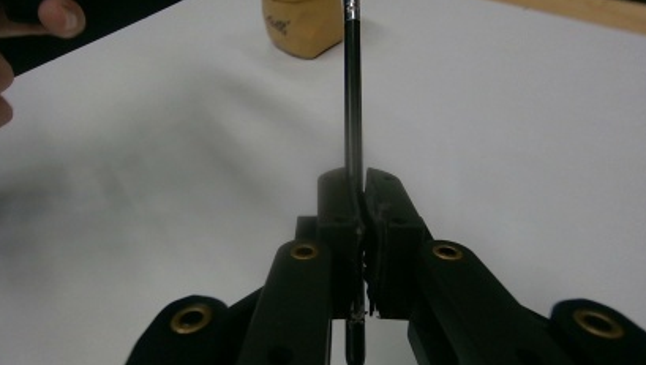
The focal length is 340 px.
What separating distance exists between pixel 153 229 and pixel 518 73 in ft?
1.011

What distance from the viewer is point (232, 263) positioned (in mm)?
212

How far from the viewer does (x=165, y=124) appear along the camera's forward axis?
0.310 metres

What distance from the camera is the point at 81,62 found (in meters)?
0.410

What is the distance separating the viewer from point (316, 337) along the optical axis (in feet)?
0.164

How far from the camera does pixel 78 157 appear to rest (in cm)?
29.9

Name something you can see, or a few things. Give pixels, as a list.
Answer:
- thin black brush [351,97]

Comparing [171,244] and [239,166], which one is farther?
[239,166]

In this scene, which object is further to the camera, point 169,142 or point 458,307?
point 169,142

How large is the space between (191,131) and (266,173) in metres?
0.091

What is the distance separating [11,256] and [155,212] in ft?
0.342

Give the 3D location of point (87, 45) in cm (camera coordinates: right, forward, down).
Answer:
(-30.3, 43.7, -17.7)

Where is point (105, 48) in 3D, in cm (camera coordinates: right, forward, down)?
(-27.3, 42.5, -16.8)

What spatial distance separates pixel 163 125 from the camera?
0.309 meters

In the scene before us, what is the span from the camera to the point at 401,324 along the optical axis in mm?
176

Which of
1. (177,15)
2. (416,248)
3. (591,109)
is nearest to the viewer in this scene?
(416,248)

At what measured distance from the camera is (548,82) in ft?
0.887

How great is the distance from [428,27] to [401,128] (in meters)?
0.149
